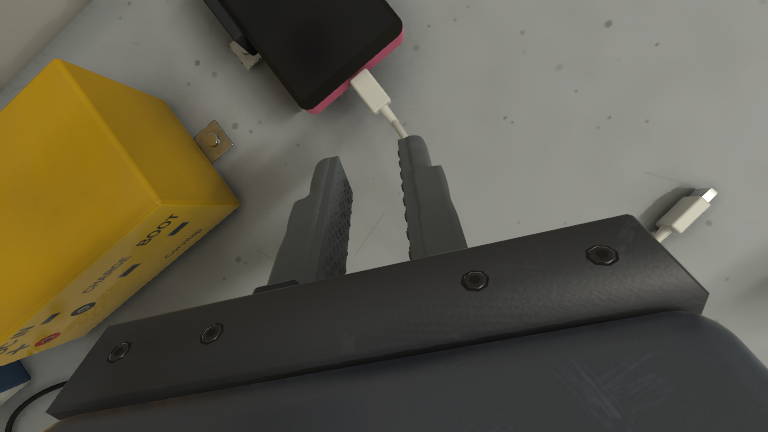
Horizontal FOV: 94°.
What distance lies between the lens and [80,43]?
0.910 ft

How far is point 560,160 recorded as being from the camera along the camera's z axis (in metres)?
0.23

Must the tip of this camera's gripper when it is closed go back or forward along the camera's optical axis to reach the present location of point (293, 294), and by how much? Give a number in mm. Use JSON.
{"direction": "back", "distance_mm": 83}

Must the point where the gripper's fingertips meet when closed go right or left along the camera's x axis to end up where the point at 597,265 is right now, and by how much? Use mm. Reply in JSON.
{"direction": "right", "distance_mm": 38}

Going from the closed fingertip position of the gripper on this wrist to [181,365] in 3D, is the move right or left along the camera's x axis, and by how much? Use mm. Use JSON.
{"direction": "left", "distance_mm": 32}

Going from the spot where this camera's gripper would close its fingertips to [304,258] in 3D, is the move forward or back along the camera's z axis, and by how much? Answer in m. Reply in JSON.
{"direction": "back", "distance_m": 0.055}

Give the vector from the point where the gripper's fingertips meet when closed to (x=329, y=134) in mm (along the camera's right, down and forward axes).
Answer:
(-34, -36, 98)

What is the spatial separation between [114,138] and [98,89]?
0.04 meters

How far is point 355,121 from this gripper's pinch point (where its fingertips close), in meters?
0.11

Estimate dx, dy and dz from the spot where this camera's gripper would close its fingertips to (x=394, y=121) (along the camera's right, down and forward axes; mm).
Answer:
(10, -32, 47)

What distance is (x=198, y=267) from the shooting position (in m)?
0.27

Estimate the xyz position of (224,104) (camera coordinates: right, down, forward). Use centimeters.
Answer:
(-11.7, -8.2, 26.2)

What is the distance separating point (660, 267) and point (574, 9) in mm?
237

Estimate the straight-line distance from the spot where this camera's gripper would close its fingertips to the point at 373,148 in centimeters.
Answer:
9.7

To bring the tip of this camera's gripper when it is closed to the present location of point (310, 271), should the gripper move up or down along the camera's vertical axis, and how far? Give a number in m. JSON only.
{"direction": "down", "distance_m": 0.036}

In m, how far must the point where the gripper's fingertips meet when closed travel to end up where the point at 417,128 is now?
0.10

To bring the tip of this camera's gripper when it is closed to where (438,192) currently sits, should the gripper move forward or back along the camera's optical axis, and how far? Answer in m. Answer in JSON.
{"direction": "back", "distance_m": 0.047}

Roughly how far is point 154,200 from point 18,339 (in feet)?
0.42

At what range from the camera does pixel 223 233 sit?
0.27 metres

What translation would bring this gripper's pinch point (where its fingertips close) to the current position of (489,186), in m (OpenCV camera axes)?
(0.074, 0.001, 0.084)
